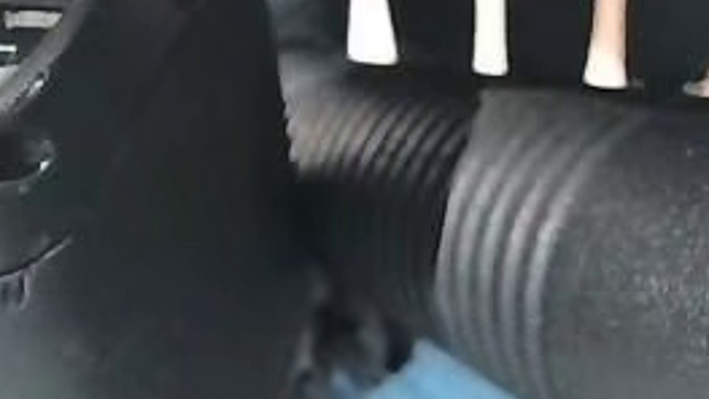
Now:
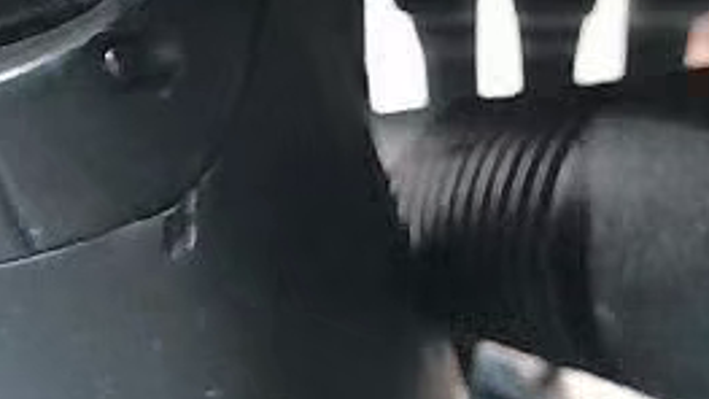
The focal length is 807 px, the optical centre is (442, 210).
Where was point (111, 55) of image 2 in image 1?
moved
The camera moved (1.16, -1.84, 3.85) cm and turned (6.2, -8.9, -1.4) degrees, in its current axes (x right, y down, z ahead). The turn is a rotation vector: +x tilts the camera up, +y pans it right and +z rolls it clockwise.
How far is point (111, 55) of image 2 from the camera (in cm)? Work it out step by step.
In image 1: it moved, so can't triangulate
Depth ≈ 5.7 cm
